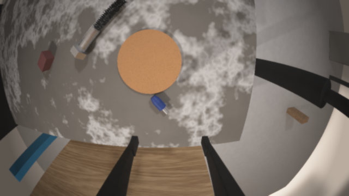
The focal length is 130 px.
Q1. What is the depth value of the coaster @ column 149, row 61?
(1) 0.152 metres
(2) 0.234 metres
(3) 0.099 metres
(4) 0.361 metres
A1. 1

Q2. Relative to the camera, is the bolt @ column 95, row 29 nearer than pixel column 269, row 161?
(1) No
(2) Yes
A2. 2

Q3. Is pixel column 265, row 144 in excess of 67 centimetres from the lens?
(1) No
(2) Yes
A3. 2

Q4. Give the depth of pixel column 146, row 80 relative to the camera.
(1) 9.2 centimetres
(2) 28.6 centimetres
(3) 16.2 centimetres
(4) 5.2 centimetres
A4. 3

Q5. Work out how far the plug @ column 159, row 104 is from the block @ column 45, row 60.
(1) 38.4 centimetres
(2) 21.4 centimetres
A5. 2

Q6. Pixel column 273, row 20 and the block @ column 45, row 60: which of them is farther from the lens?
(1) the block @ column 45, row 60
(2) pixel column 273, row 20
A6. 2

